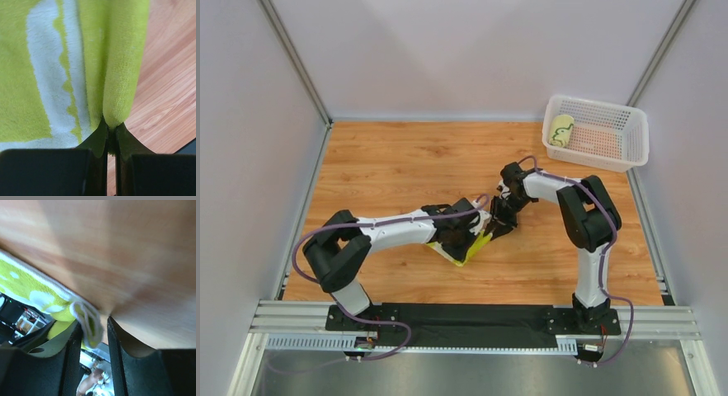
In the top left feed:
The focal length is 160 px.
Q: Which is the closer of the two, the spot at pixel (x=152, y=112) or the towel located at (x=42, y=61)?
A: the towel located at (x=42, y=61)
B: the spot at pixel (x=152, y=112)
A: A
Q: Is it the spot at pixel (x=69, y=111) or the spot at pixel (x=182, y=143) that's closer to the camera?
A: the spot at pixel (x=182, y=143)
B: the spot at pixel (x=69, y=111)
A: B
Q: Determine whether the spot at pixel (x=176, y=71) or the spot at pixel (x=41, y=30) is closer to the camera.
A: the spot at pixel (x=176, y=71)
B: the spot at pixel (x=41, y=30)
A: B
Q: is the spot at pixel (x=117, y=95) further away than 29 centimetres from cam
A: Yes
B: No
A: B
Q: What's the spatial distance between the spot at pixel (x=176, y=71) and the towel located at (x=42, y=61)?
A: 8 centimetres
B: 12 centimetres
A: B
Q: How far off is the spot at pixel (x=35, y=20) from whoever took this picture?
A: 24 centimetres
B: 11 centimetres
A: B
